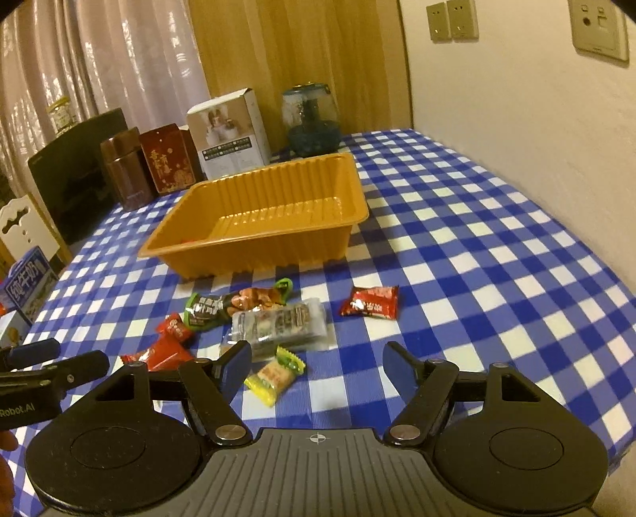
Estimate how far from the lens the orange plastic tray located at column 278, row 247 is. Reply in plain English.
The range from the camera to the orange plastic tray located at column 278, row 247 is 31.9 cm.
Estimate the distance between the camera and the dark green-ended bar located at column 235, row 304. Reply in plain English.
From the lens, the dark green-ended bar located at column 235, row 304 is about 27.8 cm away.
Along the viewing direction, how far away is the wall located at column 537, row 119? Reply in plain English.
The z-distance from the camera to the wall located at column 537, row 119 is 29.6 cm.
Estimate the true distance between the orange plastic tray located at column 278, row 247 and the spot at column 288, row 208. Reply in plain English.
As the crow flies, the orange plastic tray located at column 278, row 247 to the spot at column 288, row 208 is 15.7 cm.
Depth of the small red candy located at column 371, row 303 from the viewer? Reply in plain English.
The range from the camera to the small red candy located at column 371, row 303 is 26.4 cm.
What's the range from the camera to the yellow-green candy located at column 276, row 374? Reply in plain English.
The photo places the yellow-green candy located at column 276, row 374 at a depth of 22.2 cm.
